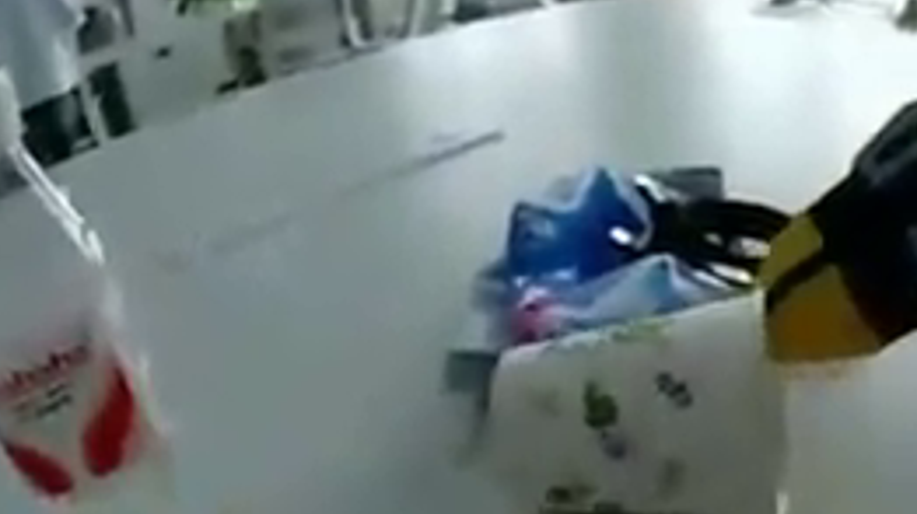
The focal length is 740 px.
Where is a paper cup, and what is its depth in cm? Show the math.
Location: (649, 414)
Edge pixels: (488, 414), (782, 414)
Span in pixels = 782 - 488 = 294 px
True span: about 8.6 cm
Distance from the camera = focal length * true span / span in pixels = 740 * 8.6 / 294 = 21.6 cm
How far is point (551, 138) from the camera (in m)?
0.582
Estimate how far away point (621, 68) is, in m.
0.778
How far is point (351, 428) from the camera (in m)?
0.293
